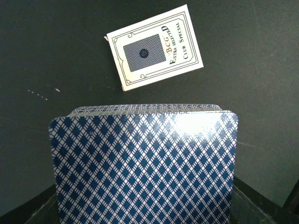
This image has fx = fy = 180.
Side to side, the width of the cream card box at 155,48 is about 0.088 m.
